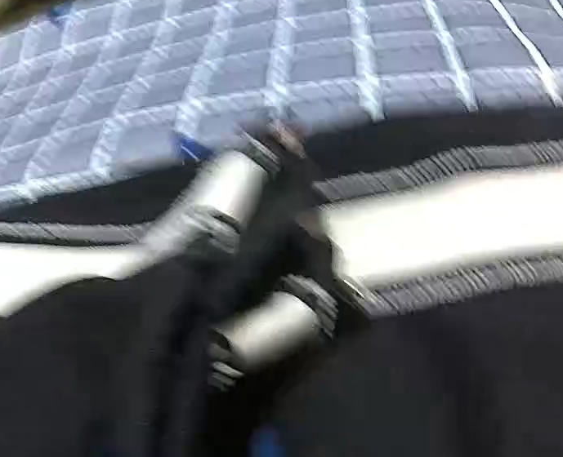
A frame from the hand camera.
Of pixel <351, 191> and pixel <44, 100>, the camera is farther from pixel <44, 100>.
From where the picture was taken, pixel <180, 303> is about 12.4cm away.
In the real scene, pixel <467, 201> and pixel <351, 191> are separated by 3.7cm, point to point.
